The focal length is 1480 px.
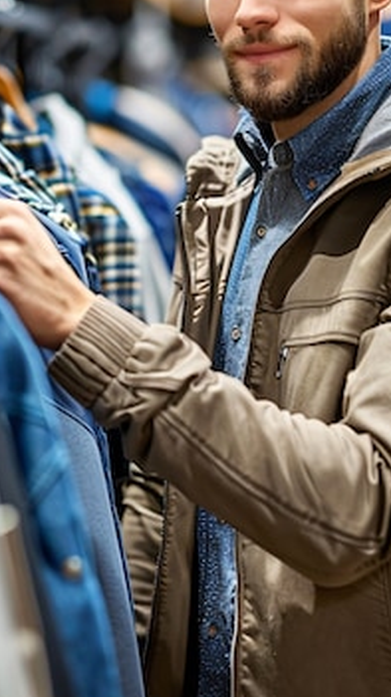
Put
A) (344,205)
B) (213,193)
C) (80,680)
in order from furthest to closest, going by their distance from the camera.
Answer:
1. (213,193)
2. (344,205)
3. (80,680)

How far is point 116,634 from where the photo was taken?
1434 mm

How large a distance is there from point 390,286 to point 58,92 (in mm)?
1995

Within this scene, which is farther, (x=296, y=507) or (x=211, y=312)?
(x=211, y=312)

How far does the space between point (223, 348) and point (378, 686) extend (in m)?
0.44

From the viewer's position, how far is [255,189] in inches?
75.0

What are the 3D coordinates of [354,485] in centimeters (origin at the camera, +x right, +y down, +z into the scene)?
(15, 13, 142)

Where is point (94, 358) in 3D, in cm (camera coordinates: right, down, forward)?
(-9, 1, 130)

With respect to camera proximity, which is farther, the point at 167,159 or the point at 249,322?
the point at 167,159

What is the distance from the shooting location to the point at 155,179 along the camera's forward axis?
3.27m

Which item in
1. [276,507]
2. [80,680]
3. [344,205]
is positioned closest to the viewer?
[80,680]

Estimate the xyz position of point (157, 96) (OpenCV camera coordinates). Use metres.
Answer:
(-0.14, -0.92, 5.37)

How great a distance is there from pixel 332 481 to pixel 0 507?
1.64 feet

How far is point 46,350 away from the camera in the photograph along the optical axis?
1394mm

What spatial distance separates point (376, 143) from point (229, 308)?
29 centimetres

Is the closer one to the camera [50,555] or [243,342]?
[50,555]

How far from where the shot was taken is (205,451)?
53.6 inches

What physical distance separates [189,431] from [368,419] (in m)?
0.21

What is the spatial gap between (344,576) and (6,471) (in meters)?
0.55

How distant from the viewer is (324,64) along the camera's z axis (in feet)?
5.50

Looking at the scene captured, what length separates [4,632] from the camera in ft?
2.93

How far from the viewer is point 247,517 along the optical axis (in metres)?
1.40

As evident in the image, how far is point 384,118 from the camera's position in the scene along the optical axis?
1671 mm
